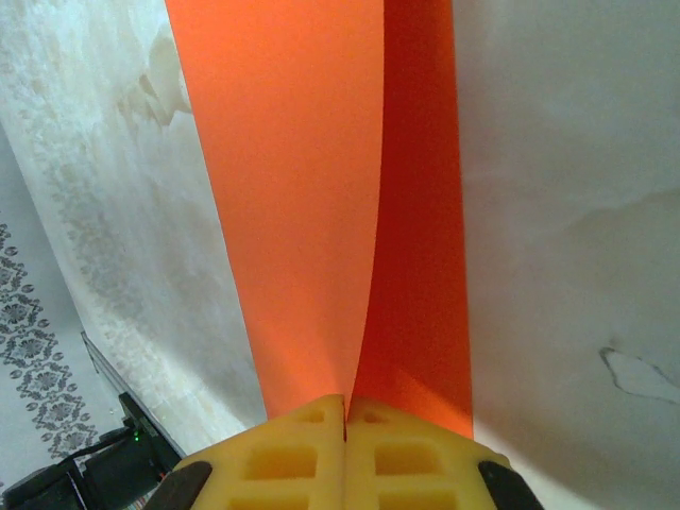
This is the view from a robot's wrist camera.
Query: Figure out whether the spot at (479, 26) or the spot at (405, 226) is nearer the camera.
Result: spot at (479, 26)
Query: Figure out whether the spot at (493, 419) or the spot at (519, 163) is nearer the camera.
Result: spot at (519, 163)
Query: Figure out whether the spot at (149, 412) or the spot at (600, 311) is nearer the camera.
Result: spot at (600, 311)
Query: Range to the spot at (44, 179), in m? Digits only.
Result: 0.419
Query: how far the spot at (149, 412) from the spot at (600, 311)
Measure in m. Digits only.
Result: 0.462
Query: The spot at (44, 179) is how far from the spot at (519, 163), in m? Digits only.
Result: 0.486
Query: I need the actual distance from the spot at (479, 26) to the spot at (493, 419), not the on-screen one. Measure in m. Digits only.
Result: 0.075
